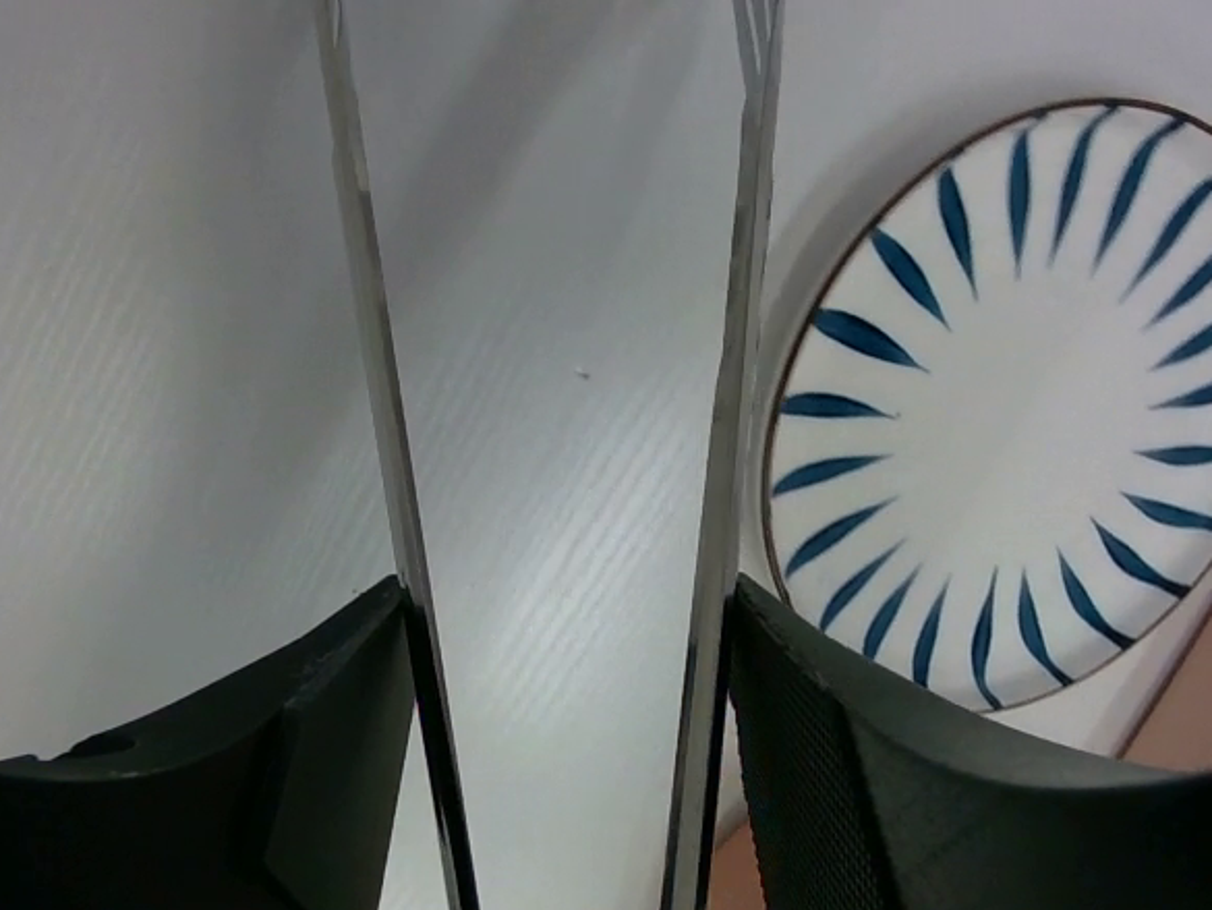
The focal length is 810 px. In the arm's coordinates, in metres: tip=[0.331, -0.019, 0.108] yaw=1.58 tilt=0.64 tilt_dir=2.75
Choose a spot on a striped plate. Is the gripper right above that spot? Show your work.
Striped plate: pixel (989, 500)
Where the gripper would land: (479, 471)
Gap right in the picture ≈ 0.175 m
Gap up in the picture ≈ -0.022 m
Picture right, in the arm's axes = (cos(yaw), sin(yaw)) = (cos(1.58), sin(1.58)) = (-0.009, 1.000)
Picture up, in the arm's axes = (-sin(yaw), cos(yaw)) = (-1.000, -0.009)
Move = gap right · picture right + gap up · picture up = 0.175 · (-0.009, 1.000) + (-0.022) · (-1.000, -0.009) = (0.020, 0.175) m
New position = tip + move = (0.331, -0.019) + (0.020, 0.175) = (0.351, 0.156) m
Length of the move = √(0.020² + 0.175²) = 0.176 m
Lined up (within 0.02 m)? 0.176 ≥ 0.02, so no
